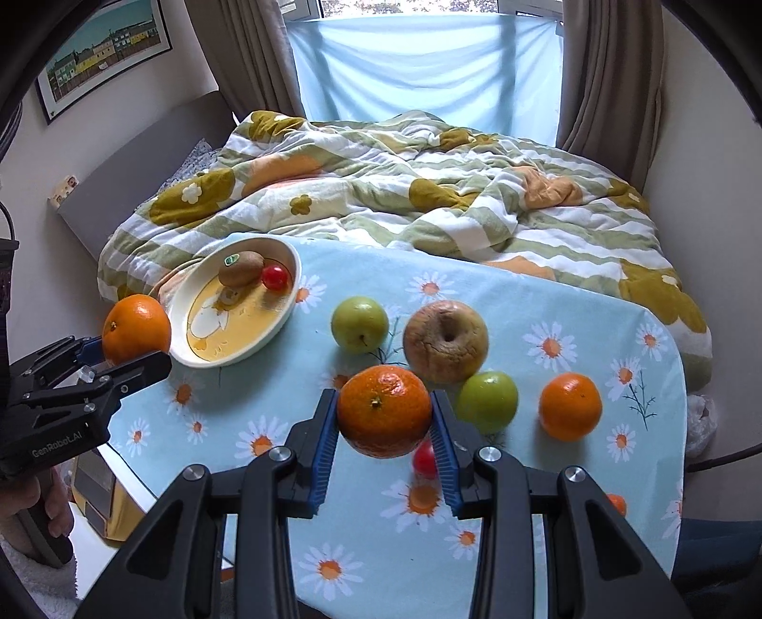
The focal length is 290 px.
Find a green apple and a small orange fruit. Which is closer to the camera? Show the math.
Green apple: pixel (358, 321), depth ≈ 25.6 cm
Small orange fruit: pixel (385, 403), depth ≈ 9.7 cm
Comparison: 9.7 < 25.6
Closer: small orange fruit
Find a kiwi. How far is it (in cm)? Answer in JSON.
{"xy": [242, 269], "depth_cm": 33.4}
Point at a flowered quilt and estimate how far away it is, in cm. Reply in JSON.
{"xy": [411, 181], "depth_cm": 68.6}
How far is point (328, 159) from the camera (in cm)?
82.5
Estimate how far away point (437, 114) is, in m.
1.148
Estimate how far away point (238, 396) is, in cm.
27.8
